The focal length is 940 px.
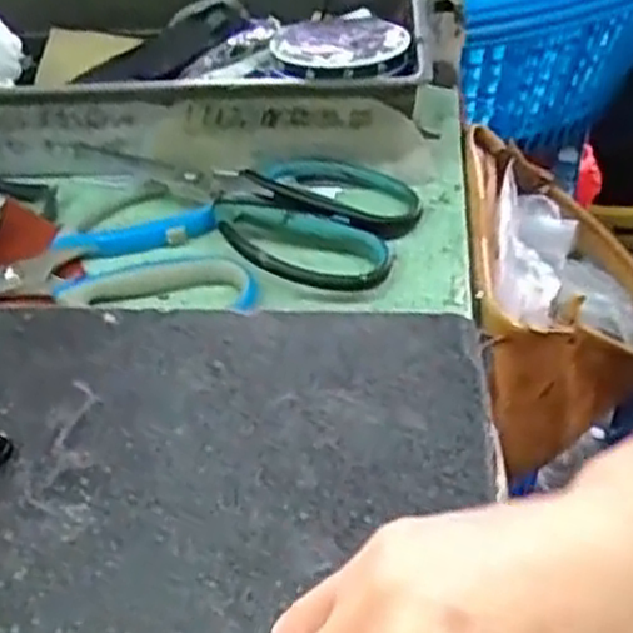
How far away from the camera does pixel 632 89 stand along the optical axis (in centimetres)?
85.3

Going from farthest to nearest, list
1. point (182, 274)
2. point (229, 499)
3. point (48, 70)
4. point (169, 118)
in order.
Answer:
1. point (48, 70)
2. point (169, 118)
3. point (182, 274)
4. point (229, 499)

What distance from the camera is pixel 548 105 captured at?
0.748 meters

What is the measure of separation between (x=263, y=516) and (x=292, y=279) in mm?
148

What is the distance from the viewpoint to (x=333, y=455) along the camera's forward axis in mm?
351

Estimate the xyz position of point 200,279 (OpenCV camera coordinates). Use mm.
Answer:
(-57, -18, 458)

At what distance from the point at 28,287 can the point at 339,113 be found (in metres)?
0.184

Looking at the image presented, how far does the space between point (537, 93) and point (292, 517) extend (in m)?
0.499

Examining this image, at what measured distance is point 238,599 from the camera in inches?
12.23

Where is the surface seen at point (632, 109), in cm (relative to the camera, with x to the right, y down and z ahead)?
(29.1, -19.1, 88.9)

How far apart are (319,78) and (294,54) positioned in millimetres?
27

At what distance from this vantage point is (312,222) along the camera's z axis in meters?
0.472

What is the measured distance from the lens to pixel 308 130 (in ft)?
1.662

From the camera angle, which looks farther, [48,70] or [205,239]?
[48,70]

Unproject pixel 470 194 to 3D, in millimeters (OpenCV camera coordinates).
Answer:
(83, -65, 512)

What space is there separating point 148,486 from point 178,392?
4.7 centimetres

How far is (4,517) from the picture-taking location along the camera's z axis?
33.7 cm

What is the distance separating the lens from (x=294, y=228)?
1.554 feet

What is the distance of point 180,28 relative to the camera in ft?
1.866

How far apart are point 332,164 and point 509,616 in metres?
0.332

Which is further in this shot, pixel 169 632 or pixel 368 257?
pixel 368 257

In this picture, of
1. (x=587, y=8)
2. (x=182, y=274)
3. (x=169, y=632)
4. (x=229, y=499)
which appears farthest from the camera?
(x=587, y=8)

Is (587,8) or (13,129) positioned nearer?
(13,129)
